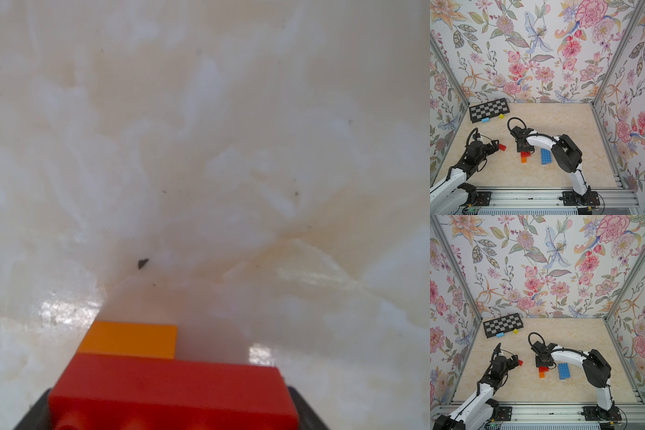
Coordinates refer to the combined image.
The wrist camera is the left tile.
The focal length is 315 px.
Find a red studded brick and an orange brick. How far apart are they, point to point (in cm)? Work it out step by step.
Red studded brick: at (172, 428), depth ≈ 7.5 cm
Orange brick: at (127, 339), depth ≈ 10.9 cm
Gap in the image plane ≈ 1.8 cm
Depth gap = 10.9 - 7.5 = 3.4 cm
Distance = sqrt(gap in the image plane^2 + depth gap^2) = sqrt(1.8^2 + 3.4^2) = 3.8 cm
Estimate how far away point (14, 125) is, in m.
0.105
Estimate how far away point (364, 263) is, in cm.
10.5
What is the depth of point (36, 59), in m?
0.100
